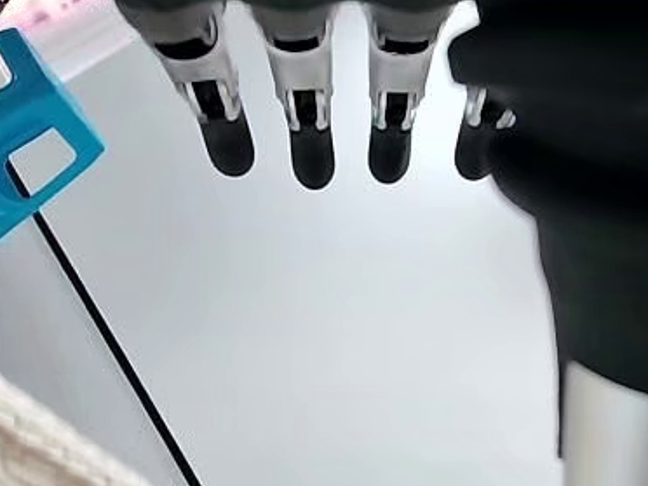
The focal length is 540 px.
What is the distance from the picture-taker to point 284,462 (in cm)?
179.1

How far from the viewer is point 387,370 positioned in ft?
6.438

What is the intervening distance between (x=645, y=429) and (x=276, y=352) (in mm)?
1883

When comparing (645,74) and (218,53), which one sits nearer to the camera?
(645,74)

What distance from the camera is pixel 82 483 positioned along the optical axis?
22.6 centimetres

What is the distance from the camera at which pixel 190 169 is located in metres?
2.088

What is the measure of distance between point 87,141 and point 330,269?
0.945 metres

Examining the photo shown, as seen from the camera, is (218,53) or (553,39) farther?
(218,53)

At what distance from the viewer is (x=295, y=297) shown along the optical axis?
197.3 cm

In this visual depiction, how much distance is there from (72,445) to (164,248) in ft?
5.885

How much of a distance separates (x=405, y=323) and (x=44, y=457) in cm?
187.1

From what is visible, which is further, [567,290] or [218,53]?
[218,53]

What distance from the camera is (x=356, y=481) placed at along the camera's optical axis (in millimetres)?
1823

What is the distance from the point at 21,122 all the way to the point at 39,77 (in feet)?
0.341

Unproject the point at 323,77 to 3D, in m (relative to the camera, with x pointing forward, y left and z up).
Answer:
(0.155, 0.000, 0.044)

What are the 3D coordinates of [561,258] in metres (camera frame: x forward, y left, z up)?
(0.063, -0.027, -0.002)

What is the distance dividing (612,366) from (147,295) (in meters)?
1.942

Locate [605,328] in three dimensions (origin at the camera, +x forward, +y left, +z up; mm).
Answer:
(62, -32, -10)

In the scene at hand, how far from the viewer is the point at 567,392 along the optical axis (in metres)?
0.071

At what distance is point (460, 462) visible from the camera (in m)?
1.926

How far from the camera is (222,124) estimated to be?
0.163 metres
